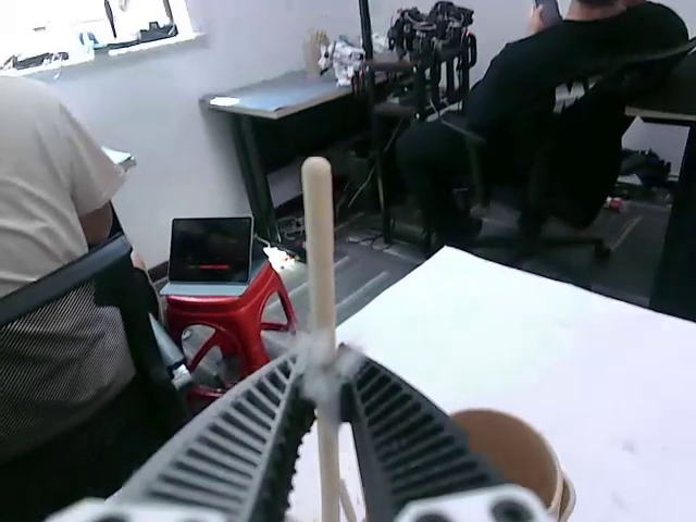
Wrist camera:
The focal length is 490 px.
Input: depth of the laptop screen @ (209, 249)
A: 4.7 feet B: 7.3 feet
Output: A
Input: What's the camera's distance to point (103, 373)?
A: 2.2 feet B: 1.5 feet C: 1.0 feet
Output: A
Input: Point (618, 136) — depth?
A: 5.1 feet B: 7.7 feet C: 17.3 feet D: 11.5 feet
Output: A
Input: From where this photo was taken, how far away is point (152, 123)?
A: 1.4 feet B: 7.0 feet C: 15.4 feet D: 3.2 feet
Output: B
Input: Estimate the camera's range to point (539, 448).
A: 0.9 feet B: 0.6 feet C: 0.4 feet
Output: A
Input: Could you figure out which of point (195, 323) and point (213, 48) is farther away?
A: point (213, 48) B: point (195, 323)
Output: A
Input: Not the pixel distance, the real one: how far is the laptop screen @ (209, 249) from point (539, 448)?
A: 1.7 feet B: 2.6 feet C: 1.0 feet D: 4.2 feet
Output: D
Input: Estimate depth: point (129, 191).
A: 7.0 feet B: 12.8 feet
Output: A
